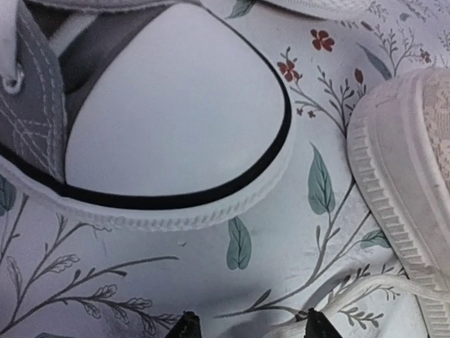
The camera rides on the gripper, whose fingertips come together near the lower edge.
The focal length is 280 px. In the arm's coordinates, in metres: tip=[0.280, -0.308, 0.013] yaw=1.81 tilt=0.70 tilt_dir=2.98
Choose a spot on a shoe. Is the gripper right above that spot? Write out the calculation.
Shoe: pixel (124, 130)
Going straight down, the gripper lands at: (246, 317)
Error right in the picture ≈ -0.044 m
Error up in the picture ≈ 0.058 m
Picture right, in the arm's axes = (cos(yaw), sin(yaw)) = (cos(1.81), sin(1.81)) = (-0.237, 0.972)
Picture up, in the arm's axes = (-sin(yaw), cos(yaw)) = (-0.972, -0.237)
Move = error right × picture right + error up × picture up = -0.044 × (-0.237, 0.972) + 0.058 × (-0.972, -0.237) = (-0.046, -0.057) m
Target = tip + move = (0.280, -0.308) + (-0.046, -0.057) = (0.234, -0.365) m
Distance to move = √((-0.046)² + (-0.057)²) = 0.073 m
Lined up (within 0.02 m)? 0.073 ≥ 0.02, so no
